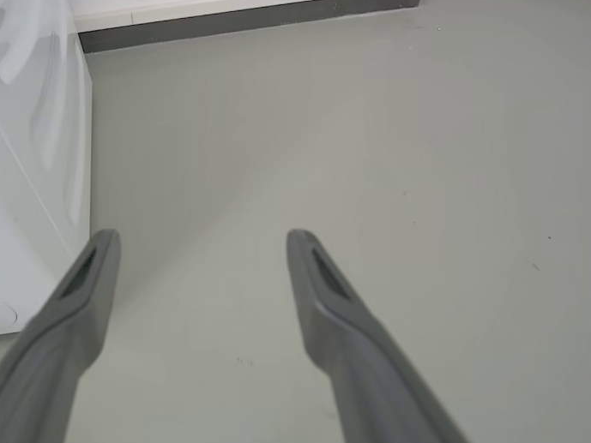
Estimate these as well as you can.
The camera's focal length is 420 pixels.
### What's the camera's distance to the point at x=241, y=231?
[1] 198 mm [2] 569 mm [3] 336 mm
2

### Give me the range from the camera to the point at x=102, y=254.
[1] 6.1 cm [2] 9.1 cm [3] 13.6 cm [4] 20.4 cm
2

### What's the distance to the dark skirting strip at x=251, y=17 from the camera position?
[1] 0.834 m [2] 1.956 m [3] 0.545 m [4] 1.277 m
1

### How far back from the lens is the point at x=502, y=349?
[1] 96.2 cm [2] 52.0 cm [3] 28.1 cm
2

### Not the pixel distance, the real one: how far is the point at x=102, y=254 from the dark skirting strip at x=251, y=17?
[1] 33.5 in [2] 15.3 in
1

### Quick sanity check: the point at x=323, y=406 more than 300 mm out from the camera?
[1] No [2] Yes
2

